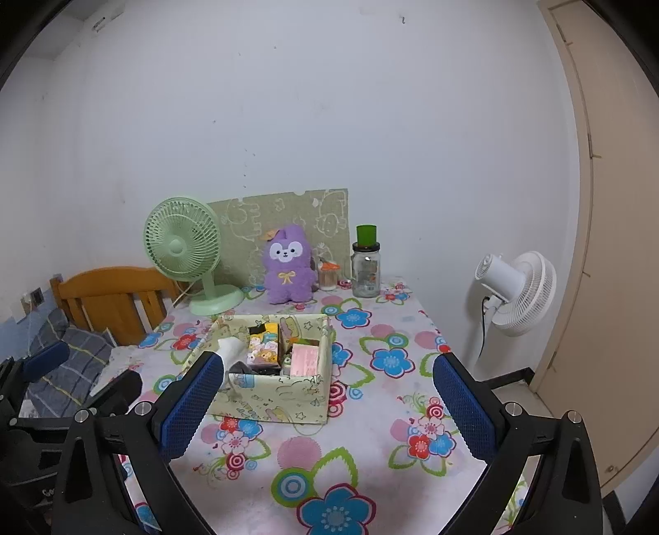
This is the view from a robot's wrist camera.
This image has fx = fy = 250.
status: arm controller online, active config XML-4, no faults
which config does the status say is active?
XML-4
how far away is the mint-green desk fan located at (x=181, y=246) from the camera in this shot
512 mm
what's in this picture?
a robot's view of a table with a flowery tablecloth, holding a green fan, a purple plush toy, a glass jar and a fabric bin of small items, with a white fan and a door to the right.
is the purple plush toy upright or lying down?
upright
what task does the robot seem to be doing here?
unclear, maybe tidying or sorting items on the table
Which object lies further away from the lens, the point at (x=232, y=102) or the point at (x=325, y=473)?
The point at (x=232, y=102)
